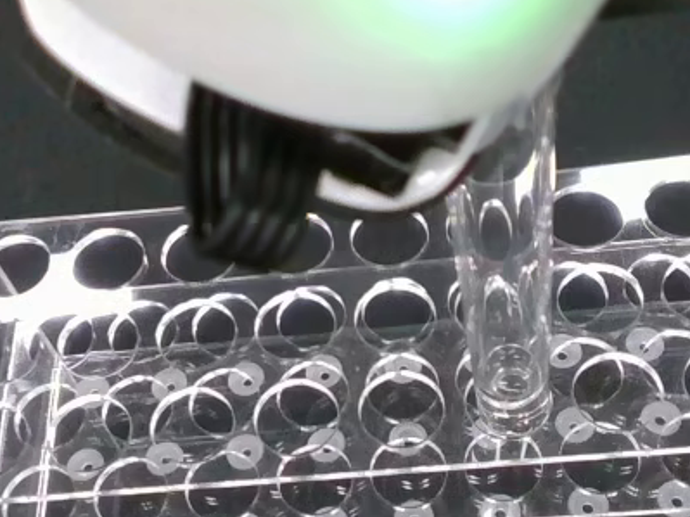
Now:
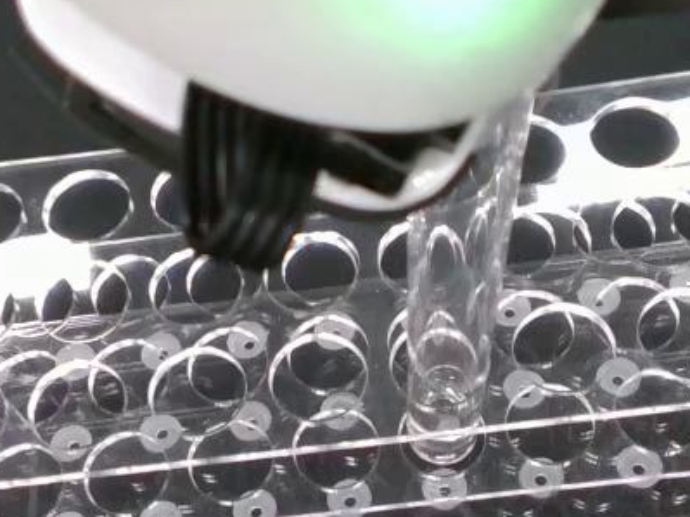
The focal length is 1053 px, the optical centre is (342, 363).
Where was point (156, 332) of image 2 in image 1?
[241, 361]
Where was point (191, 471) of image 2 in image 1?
[279, 487]
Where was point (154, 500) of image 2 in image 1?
[246, 511]
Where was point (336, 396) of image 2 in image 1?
[404, 425]
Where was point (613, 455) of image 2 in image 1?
[653, 488]
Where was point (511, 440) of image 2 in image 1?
[561, 471]
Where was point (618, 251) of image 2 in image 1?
[663, 304]
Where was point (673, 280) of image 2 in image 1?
out of view
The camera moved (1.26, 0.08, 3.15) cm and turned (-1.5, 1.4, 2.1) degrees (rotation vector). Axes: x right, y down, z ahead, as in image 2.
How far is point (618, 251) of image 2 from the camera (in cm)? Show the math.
Match in image 1: (663, 304)
Lens distortion: small
With the camera's turn undone = (663, 304) rotated by (1.5, -1.4, -2.1) degrees = (633, 266)
Disparity in x = 633 - 618 = 15 px
Pixels from centre = 633 - 342 = 291 px
Depth = (focal length * move right - pixels from centre * move ahead) / disparity = (1053 * 1.26 - 291 * 3.15) / 15 = (1326.78 - 916.65) / 15 = 410.13 / 15 = 27.3 cm
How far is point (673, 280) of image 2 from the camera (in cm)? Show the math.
Match in image 1: out of view, so can't triangulate
Estimated depth: about 26.7 cm
